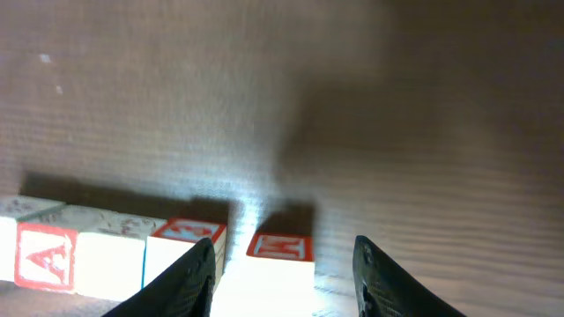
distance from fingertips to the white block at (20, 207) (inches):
5.5
